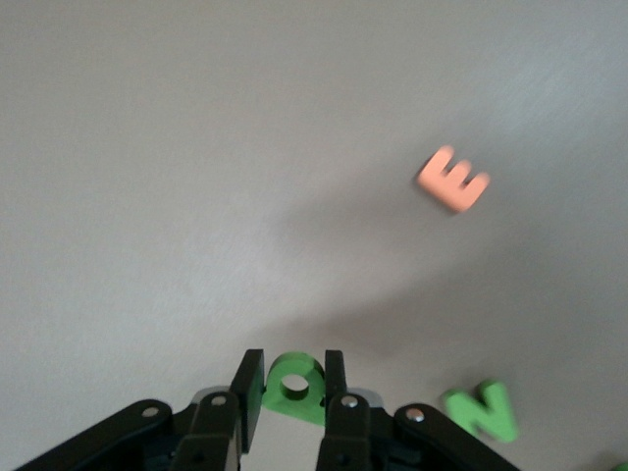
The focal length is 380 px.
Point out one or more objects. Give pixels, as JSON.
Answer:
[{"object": "flat green foam letter", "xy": [291, 385]}]

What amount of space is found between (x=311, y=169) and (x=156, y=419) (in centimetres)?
14.5

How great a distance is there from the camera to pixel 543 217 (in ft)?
0.67

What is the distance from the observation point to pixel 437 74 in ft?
0.68

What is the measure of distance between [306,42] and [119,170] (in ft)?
0.43

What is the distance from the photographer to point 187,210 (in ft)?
0.71

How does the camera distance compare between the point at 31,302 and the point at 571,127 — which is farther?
the point at 31,302

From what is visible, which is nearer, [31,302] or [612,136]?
[612,136]

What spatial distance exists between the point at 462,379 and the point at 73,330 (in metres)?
0.23

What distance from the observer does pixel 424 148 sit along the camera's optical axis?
0.21m

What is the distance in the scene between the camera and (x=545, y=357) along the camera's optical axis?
8.05 inches

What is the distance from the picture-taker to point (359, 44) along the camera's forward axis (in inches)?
8.27

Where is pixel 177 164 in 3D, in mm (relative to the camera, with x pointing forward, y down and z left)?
(217, -43, 80)

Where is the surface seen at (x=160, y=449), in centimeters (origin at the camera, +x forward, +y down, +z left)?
(10.5, 5.9, 4.4)

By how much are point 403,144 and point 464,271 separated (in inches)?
3.03

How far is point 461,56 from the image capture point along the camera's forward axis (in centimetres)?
20.7

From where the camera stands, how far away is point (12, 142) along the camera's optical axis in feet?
0.73
